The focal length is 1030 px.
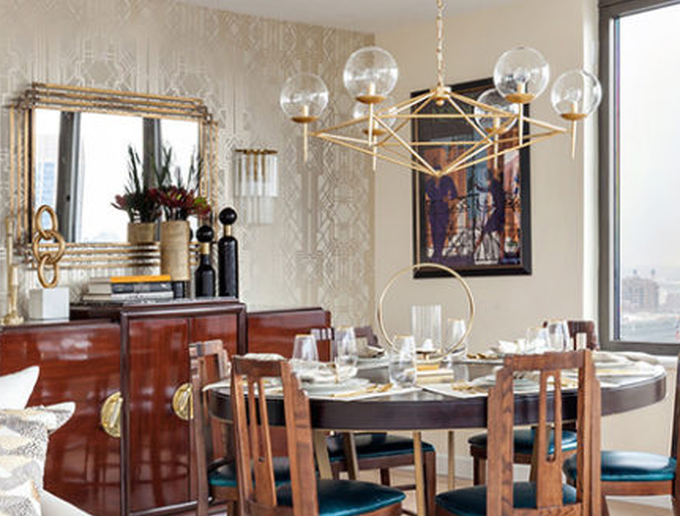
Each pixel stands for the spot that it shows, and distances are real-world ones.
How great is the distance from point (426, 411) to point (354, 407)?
21 centimetres

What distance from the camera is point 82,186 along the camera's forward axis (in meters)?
5.11

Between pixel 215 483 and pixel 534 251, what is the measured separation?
2.56 m

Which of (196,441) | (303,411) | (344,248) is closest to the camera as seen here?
(303,411)

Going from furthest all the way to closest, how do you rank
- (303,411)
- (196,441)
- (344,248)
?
(344,248) → (196,441) → (303,411)

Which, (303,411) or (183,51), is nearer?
(303,411)

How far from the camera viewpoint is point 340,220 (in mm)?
6223

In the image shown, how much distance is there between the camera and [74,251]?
16.6ft

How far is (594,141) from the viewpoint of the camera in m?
5.34

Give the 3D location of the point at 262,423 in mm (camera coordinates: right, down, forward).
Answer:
(-226, 488, 3034)

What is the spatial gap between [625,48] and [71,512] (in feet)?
12.9

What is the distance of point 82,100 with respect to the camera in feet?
16.8

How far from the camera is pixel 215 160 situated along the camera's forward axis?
5584 millimetres

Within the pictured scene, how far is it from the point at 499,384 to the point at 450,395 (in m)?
0.17

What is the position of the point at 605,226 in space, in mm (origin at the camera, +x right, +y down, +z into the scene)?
(1393, -166, 5322)

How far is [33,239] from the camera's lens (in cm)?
491

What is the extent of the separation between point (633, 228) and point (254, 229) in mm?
2071

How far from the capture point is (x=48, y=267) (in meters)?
4.93

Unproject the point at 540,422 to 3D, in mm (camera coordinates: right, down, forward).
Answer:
(557, 456, 2818)

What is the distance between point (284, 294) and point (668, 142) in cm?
228

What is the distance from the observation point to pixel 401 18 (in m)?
5.96

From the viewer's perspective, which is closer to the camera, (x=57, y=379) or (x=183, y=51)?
(x=57, y=379)

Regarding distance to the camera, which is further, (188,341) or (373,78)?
(188,341)
